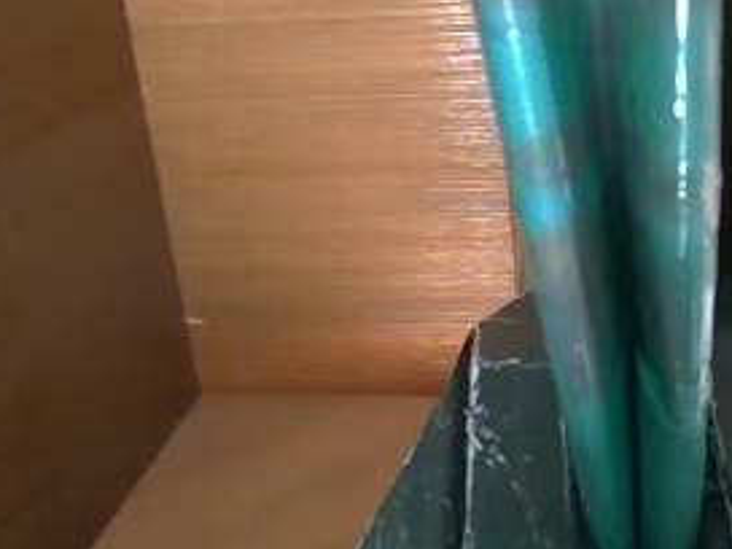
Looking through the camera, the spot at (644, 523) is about 3in away.
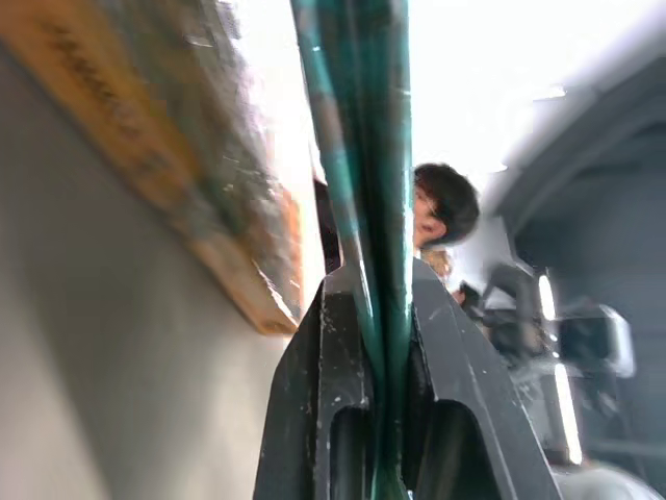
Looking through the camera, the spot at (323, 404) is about 2in away.
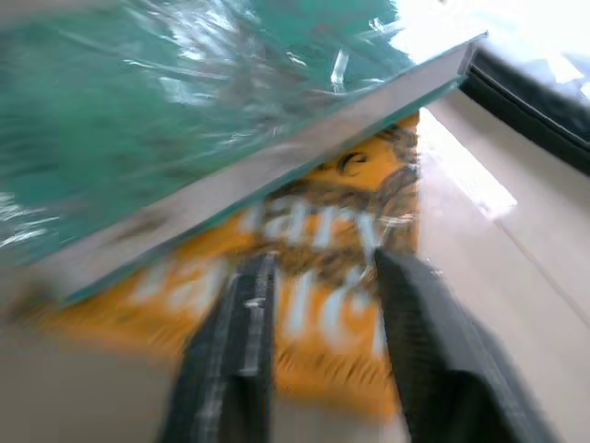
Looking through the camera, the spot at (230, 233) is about 6in away.
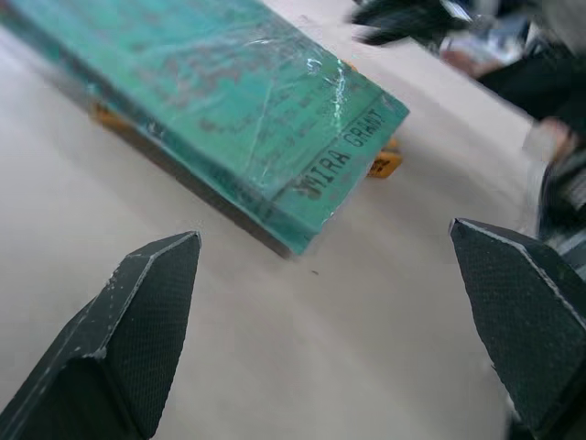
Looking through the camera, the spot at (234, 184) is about 7in away.
